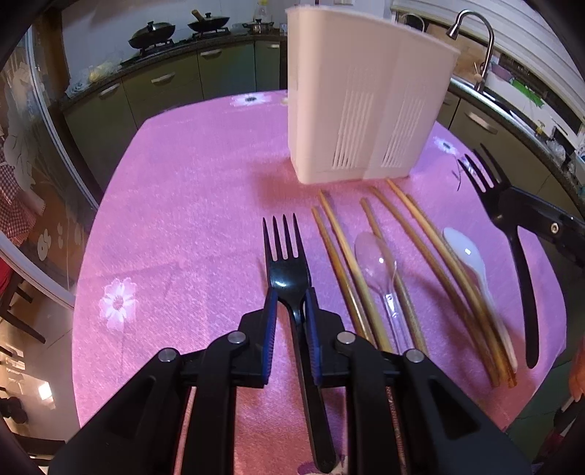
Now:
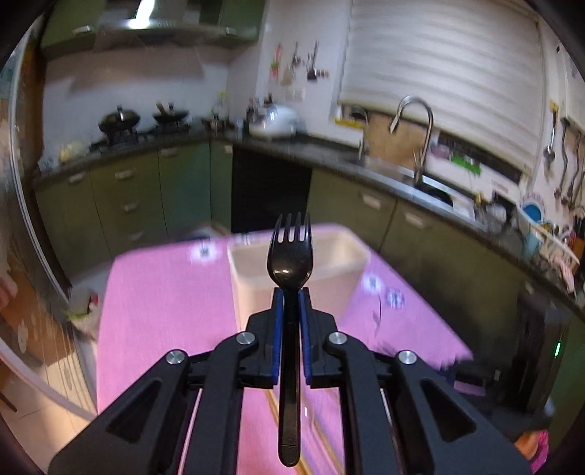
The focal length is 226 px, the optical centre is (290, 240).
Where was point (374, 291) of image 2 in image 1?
[448, 151]
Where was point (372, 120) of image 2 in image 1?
[429, 28]
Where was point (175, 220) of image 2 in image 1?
hidden
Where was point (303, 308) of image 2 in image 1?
on the gripper
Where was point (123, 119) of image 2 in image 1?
[156, 29]
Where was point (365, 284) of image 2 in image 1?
[439, 144]
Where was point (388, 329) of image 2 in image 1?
[470, 191]
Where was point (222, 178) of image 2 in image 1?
[269, 75]
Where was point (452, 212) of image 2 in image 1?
[517, 122]
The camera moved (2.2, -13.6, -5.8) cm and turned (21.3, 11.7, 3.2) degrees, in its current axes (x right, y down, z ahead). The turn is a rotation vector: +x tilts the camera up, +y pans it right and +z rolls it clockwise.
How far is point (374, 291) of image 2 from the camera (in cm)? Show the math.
Match in image 1: (448, 151)
Lens distortion: too large to triangulate
Depth ~ 41.4 cm
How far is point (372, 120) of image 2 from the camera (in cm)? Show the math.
Match in image 1: (429, 28)
Lens distortion: too large to triangulate
Depth ~ 121.9 cm
